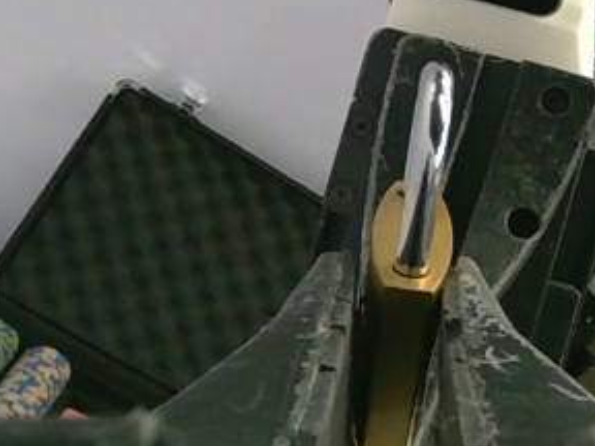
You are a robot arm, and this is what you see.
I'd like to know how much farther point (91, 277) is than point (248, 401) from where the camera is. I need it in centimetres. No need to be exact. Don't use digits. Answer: sixty-six centimetres
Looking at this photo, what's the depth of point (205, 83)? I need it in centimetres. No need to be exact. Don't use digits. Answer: seventy-eight centimetres
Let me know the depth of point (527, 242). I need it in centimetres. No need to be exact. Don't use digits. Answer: twenty centimetres
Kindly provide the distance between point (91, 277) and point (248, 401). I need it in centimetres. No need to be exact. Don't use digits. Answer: sixty-eight centimetres
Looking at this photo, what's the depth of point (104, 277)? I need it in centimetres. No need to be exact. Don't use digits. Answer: seventy-five centimetres
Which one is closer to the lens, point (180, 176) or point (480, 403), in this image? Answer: point (480, 403)
